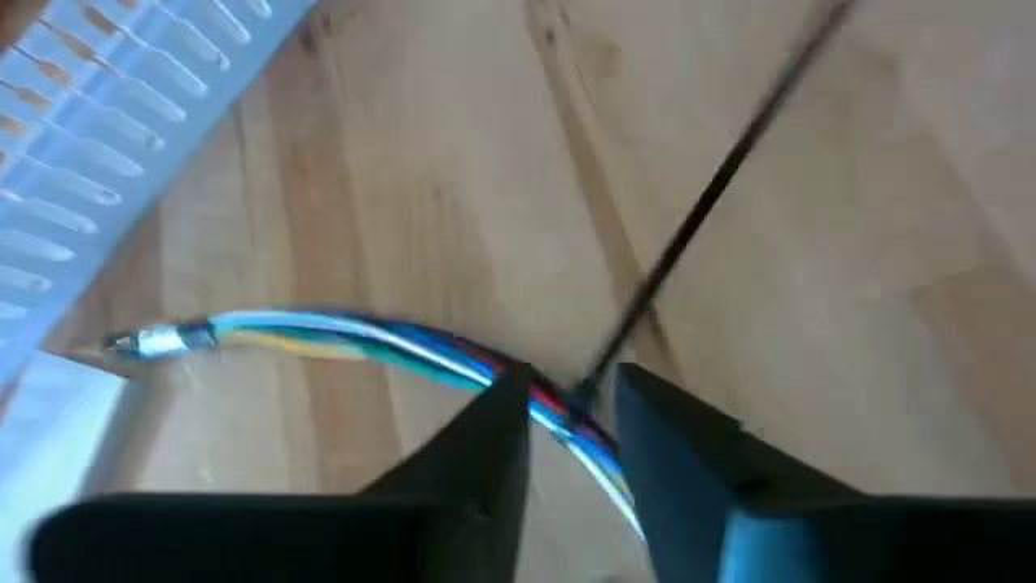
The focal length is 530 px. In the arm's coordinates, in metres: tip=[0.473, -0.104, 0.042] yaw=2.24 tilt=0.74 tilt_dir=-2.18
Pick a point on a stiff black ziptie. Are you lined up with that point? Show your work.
Stiff black ziptie: pixel (803, 59)
Going straight down, the gripper lands at: (599, 416)
Error right in the picture ~ 0.073 m
Error up in the picture ~ 0.112 m
Picture right, in the arm's axes = (cos(yaw), sin(yaw)) = (cos(2.24), sin(2.24)) = (-0.620, 0.784)
Picture up, in the arm's axes = (-sin(yaw), cos(yaw)) = (-0.784, -0.620)
Move = error right * picture right + error up * picture up = 0.073 * (-0.620, 0.784) + 0.112 * (-0.784, -0.620) = (-0.133, -0.012) m
Goal = tip + move = (0.473, -0.104) + (-0.133, -0.012) = (0.340, -0.116) m
Length of the move = sqrt((-0.133)**2 + (-0.012)**2) = 0.134 m
Lined up (within 0.02 m)? 0.134 >= 0.02, so no
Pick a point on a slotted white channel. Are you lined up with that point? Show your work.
Slotted white channel: pixel (127, 72)
Going straight down, the gripper lands at: (599, 416)
Error right in the picture ~ -0.160 m
Error up in the picture ~ 0.124 m
Picture right, in the arm's axes = (cos(yaw), sin(yaw)) = (cos(2.24), sin(2.24)) = (-0.620, 0.784)
Picture up, in the arm's axes = (-sin(yaw), cos(yaw)) = (-0.784, -0.620)
Move = error right * picture right + error up * picture up = -0.160 * (-0.620, 0.784) + 0.124 * (-0.784, -0.620) = (0.002, -0.202) m
Goal = tip + move = (0.473, -0.104) + (0.002, -0.202) = (0.475, -0.306) m
Length of the move = sqrt(0.002**2 + (-0.202)**2) = 0.202 m
Lined up (within 0.02 m)? 0.202 >= 0.02, so no
